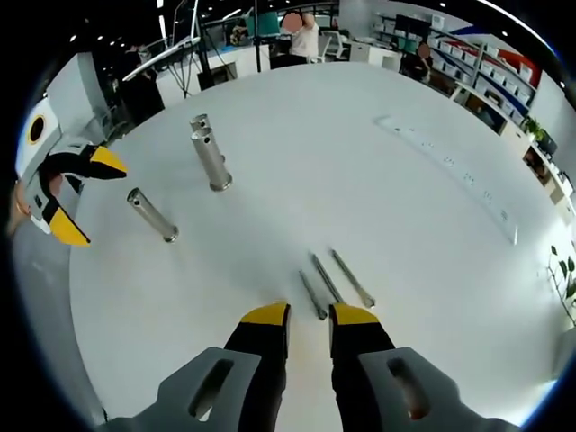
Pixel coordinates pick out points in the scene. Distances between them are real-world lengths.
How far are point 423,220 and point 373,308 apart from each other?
0.328 feet

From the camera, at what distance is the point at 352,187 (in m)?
0.180

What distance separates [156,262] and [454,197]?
12.97 inches

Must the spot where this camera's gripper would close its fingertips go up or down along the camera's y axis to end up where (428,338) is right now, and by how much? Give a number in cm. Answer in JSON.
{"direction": "down", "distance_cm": 2.9}

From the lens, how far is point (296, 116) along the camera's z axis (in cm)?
26.4

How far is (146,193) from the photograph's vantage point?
0.186 metres

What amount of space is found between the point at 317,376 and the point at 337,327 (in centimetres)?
5.7

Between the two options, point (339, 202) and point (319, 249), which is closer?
point (319, 249)

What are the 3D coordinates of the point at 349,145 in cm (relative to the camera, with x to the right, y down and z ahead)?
(6.3, -9.3, 22.0)

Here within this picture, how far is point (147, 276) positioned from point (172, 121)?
0.340m

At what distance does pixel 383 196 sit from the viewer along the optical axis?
174mm

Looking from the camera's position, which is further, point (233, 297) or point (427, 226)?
point (427, 226)

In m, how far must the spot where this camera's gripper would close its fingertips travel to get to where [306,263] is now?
0.033

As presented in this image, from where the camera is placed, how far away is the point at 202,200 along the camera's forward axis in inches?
6.89

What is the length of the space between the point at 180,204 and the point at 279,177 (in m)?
0.109

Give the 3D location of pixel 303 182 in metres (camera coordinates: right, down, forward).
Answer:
(0.004, -0.037, 0.184)

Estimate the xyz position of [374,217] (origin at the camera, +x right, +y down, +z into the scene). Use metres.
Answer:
(0.067, -0.003, 0.162)

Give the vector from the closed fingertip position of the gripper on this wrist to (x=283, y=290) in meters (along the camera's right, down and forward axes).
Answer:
(-0.016, -0.012, 0.004)

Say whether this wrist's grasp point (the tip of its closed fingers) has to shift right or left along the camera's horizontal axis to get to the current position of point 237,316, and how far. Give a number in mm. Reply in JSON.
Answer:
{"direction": "left", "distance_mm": 48}

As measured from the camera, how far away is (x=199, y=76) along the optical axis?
128.7 centimetres

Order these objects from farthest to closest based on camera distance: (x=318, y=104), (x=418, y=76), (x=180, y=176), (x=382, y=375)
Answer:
(x=418, y=76) → (x=318, y=104) → (x=180, y=176) → (x=382, y=375)

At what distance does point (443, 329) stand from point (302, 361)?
0.374 ft

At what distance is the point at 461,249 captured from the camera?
0.458 ft

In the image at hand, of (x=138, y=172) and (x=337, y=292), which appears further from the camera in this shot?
(x=138, y=172)

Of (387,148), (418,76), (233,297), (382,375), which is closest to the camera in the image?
(382,375)

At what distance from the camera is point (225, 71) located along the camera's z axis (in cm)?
147.9

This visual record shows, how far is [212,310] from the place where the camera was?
0.119 metres
